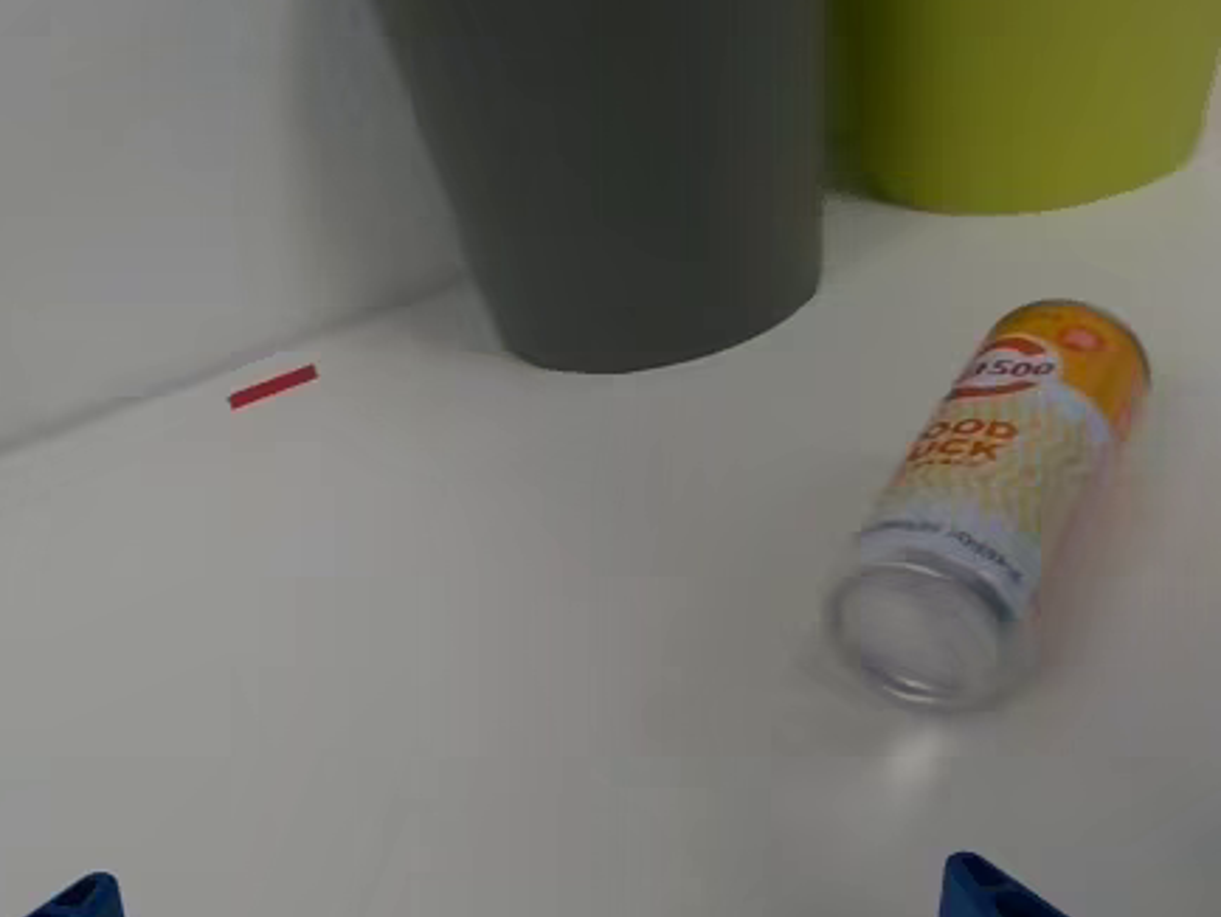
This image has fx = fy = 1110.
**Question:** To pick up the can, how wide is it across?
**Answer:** 4.5 centimetres.

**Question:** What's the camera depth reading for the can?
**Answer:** 25.7 centimetres.

